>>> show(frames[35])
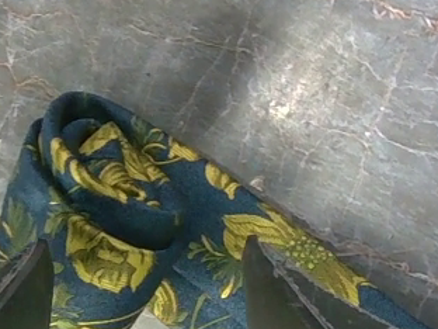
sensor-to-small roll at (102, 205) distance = 0.149 metres
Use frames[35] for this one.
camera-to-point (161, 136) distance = 0.188 metres
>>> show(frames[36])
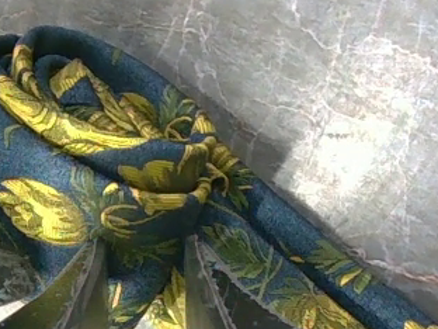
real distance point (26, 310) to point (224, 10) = 0.103 metres
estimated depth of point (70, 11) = 0.198 metres
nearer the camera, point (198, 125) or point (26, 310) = point (26, 310)
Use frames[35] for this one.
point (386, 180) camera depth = 0.172 metres
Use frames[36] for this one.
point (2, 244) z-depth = 0.144 metres
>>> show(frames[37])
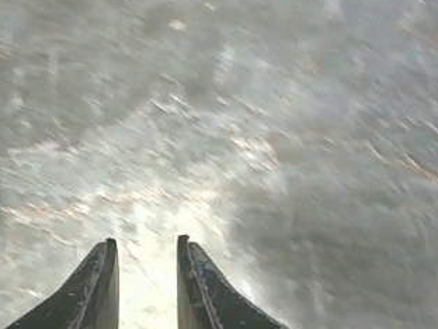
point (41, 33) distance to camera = 0.210 metres
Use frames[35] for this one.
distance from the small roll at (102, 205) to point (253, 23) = 0.074 metres
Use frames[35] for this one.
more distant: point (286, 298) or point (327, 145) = point (327, 145)
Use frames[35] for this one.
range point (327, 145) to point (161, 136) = 0.050 metres
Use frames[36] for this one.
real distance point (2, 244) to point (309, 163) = 0.080 metres
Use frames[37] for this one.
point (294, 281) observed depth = 0.184 metres
